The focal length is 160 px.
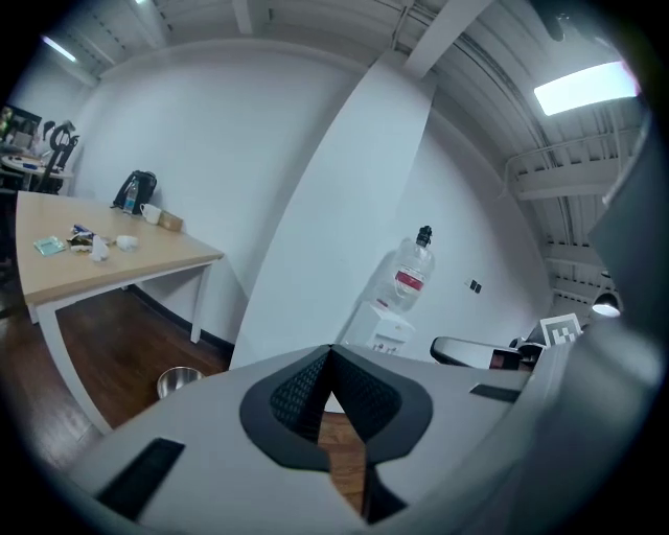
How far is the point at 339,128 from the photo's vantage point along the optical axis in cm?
71.4

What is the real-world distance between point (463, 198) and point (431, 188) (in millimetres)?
429

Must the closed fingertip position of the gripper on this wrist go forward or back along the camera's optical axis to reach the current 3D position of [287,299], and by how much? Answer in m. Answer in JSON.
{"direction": "forward", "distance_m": 0.687}

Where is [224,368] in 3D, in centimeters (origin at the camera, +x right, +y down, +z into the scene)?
(-75.4, 74.4, 86.1)

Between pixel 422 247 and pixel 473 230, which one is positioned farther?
pixel 473 230

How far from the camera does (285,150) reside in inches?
35.76

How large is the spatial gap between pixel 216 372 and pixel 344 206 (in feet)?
4.398

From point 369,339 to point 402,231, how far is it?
30.89 inches

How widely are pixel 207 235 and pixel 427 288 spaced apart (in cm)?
172.6

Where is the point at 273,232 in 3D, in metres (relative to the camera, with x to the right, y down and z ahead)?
(-0.374, -0.199, 0.974)

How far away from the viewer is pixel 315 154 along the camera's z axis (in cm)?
71.9

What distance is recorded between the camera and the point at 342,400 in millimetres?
84

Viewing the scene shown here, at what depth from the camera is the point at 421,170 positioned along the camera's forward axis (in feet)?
3.460

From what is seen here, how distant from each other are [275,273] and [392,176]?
2.737 ft

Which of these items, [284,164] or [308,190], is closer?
[308,190]

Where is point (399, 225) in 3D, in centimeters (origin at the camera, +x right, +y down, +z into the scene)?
(50.3, -28.0, 108.4)

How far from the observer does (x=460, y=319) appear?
4.340 feet

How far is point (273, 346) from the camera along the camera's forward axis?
0.817 metres

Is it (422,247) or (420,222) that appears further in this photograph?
(420,222)

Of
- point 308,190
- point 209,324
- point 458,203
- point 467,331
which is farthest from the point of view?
point 467,331

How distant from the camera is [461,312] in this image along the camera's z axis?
131.4cm

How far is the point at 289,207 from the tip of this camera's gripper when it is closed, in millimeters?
742

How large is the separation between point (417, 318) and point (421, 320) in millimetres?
60

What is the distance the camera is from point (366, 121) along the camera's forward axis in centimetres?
72.7

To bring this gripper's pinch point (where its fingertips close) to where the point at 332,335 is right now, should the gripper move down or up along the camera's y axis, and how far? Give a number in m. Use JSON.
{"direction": "down", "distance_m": 0.370}

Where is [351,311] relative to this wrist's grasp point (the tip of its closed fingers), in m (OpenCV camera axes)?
(0.141, 0.302, 1.000)

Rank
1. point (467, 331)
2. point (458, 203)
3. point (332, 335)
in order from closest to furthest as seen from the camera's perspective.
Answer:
1. point (332, 335)
2. point (458, 203)
3. point (467, 331)
